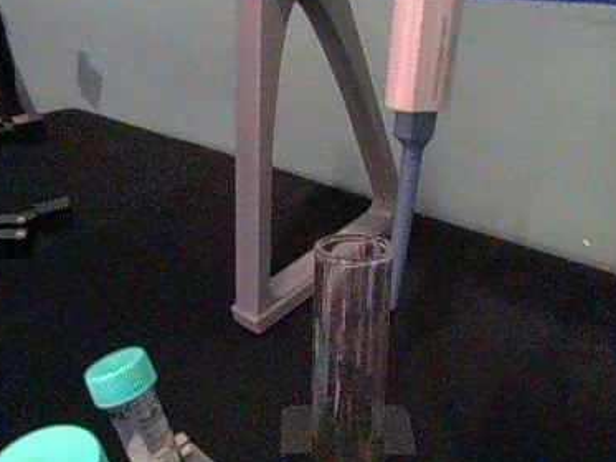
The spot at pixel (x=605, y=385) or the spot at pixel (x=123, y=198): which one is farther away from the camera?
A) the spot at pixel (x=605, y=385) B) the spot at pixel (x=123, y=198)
B
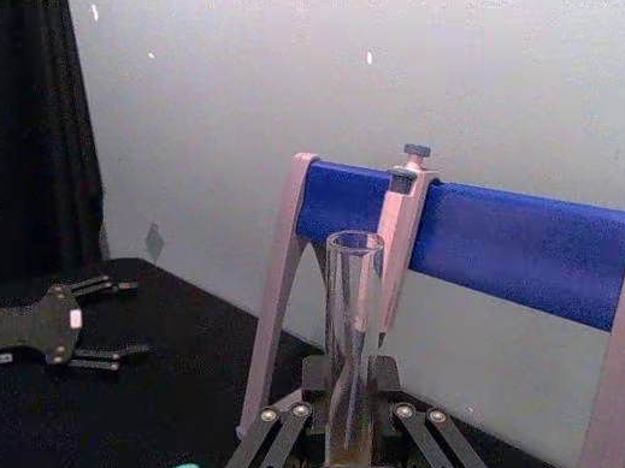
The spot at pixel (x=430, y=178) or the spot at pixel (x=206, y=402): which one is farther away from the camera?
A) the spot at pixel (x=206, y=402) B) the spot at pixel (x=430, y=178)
A
